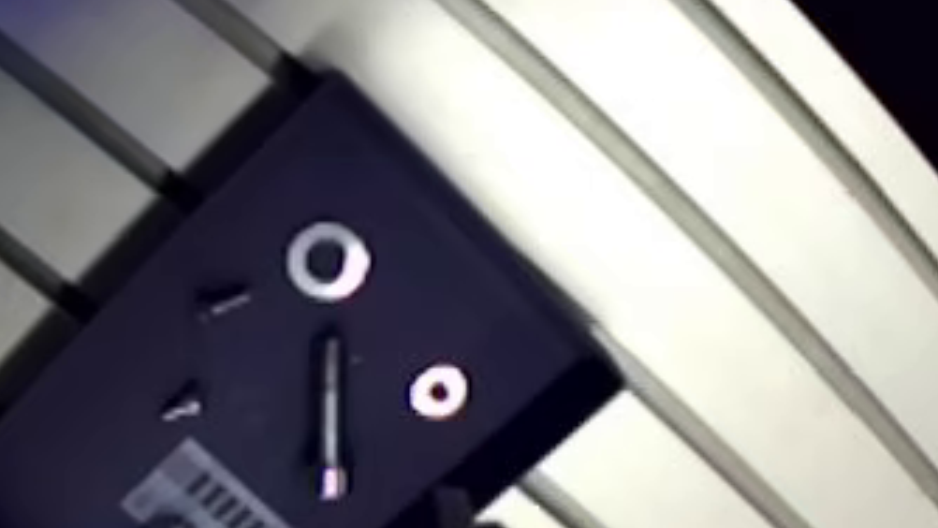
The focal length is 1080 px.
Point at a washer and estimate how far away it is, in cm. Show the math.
Position in the image: (329, 231)
Edge pixels: (287, 262), (369, 262)
Span in pixels = 369 - 287 = 82 px
Actual span ≈ 2.5 cm
Distance = focal length · actual span / span in pixels = 1080 · 2.5 / 82 = 32.9 cm
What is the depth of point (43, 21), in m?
0.31
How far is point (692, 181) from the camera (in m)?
0.32
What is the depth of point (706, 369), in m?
0.34
